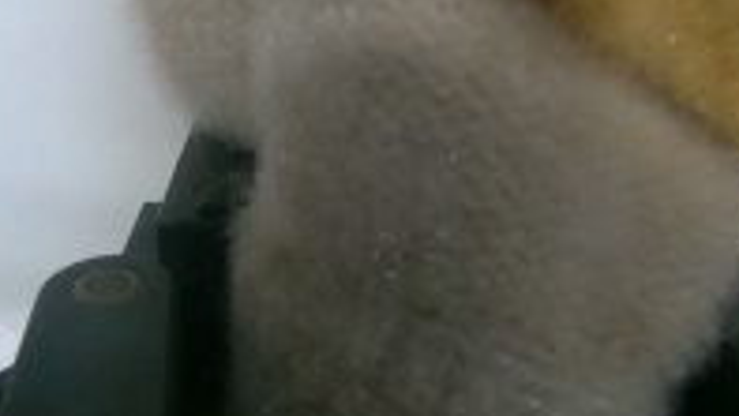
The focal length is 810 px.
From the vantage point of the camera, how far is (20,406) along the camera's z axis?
2.36 inches

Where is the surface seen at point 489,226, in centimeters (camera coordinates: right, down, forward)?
(0.9, 0.1, 6.4)

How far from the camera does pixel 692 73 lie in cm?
6.5

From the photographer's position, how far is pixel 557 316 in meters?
0.07

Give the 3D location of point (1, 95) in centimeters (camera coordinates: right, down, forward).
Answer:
(-6.0, -1.8, 12.9)

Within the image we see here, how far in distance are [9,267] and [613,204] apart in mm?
108

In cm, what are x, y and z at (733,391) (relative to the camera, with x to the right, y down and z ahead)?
(2.9, 1.5, 6.8)

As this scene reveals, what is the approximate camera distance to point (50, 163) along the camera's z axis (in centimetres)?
13.3

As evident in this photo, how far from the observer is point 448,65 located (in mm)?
62

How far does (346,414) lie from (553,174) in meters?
0.03

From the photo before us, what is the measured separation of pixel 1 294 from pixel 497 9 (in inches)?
4.25

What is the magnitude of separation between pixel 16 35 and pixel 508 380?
4.01 inches

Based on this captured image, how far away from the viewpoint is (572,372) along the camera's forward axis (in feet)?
0.22

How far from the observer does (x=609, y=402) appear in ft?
0.22

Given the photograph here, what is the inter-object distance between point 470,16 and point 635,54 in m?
0.01

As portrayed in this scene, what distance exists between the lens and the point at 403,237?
2.57 inches

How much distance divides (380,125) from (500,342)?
0.02 metres

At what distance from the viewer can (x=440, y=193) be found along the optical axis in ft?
0.21
